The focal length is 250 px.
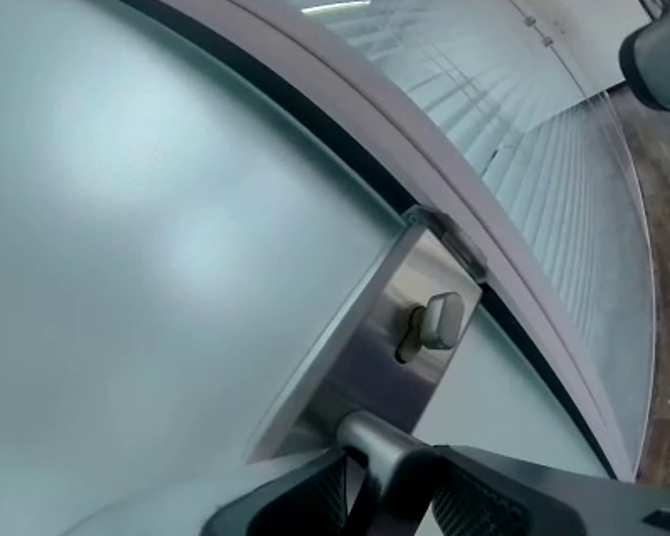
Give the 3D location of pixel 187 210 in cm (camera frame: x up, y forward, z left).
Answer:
(3.2, 13.2, 7.9)

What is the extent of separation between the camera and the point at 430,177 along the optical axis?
156 mm

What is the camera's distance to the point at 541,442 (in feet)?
0.585

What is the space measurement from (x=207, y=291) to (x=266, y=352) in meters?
0.043

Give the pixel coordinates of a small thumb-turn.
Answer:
(434, 321)

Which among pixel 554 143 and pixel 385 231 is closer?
pixel 385 231

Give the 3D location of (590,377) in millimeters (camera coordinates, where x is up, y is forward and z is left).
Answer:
(-115, 186, -299)

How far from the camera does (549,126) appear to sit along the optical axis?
1.083 ft

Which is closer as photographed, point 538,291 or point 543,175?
point 538,291

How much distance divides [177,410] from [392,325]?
0.116 meters

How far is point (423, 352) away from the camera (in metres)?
0.116

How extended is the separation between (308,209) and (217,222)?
0.051 meters

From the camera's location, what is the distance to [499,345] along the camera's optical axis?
7.09 inches

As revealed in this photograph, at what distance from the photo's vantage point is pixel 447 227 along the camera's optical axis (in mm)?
151

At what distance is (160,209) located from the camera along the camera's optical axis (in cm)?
12.8

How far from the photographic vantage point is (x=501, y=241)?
0.548 feet

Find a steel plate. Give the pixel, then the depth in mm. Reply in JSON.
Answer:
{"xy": [383, 358], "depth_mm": 113}

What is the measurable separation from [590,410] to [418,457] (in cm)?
33.3

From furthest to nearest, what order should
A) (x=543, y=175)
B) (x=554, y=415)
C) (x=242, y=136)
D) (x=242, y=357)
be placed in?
(x=543, y=175) > (x=554, y=415) > (x=242, y=136) > (x=242, y=357)
